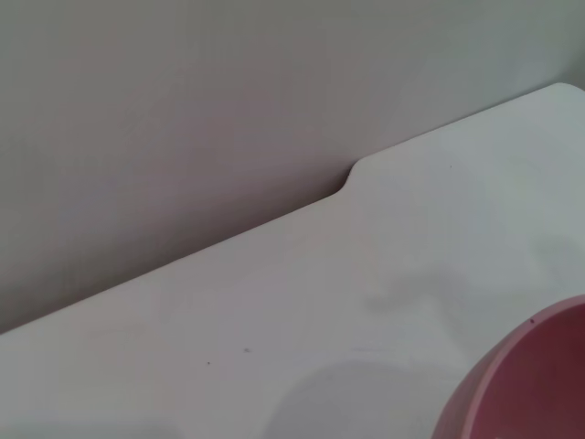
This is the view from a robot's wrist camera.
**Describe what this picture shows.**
It shows a white surface with a notched edge against a greyish background, with part of a pink rounded container in view.

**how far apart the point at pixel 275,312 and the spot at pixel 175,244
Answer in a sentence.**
My estimate is 9.3 cm.

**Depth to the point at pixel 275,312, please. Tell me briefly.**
Depth: 35.3 cm.

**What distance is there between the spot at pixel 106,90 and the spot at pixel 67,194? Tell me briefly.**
6.5 cm or so.

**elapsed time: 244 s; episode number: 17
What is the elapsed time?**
244 s

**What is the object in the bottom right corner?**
It is a pink, rounded container that looks like a bowl or cup, only partly in view.

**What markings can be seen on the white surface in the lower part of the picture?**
A few tiny dark specks

